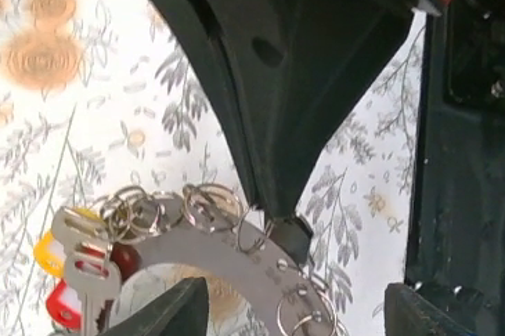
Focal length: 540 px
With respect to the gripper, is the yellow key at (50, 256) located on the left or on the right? left
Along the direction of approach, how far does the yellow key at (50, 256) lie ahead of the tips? roughly 2.2in
